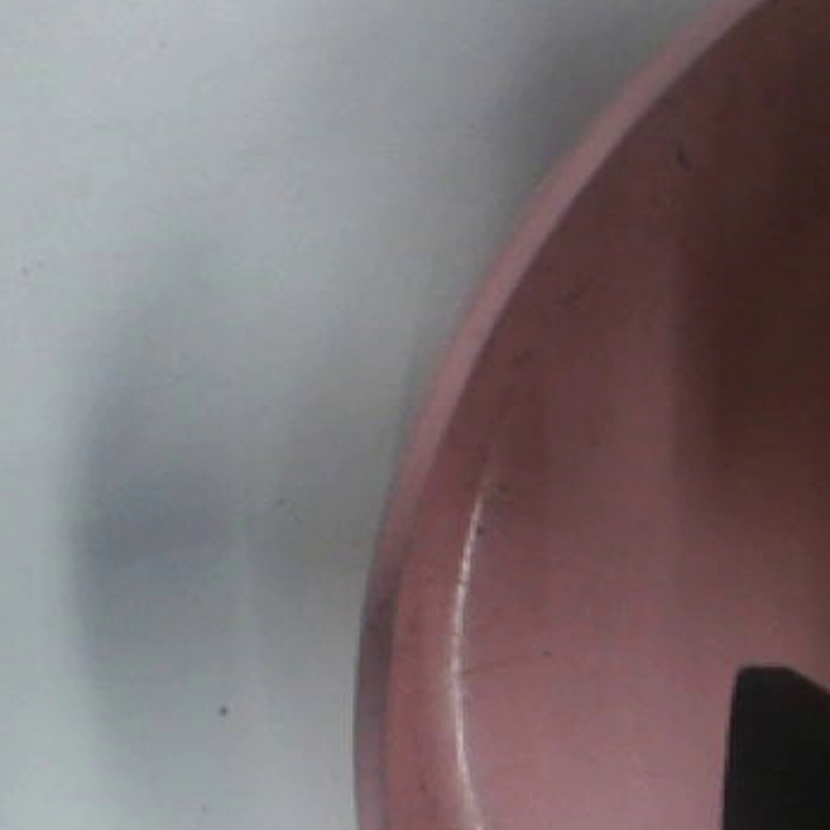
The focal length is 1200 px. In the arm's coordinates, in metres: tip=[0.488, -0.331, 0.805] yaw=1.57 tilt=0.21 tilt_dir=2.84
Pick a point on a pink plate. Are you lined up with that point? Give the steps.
Pink plate: pixel (634, 528)
Going straight down, the gripper lands at: (294, 631)
Error right in the picture ≈ 0.045 m
Error up in the picture ≈ 0.015 m
Picture right, in the arm's axes = (cos(yaw), sin(yaw)) = (cos(1.57), sin(1.57)) = (0.001, 1.000)
Picture up, in the arm's axes = (-sin(yaw), cos(yaw)) = (-1.000, 0.001)
Move = error right * picture right + error up * picture up = 0.045 * (0.001, 1.000) + 0.015 * (-1.000, 0.001) = (-0.015, 0.045) m
New position = tip + move = (0.488, -0.331) + (-0.015, 0.045) = (0.473, -0.286) m
Distance to move = sqrt((-0.015)^2 + 0.045^2) = 0.047 m
Lined up (within 0.02 m)? 0.047 >= 0.02, so no
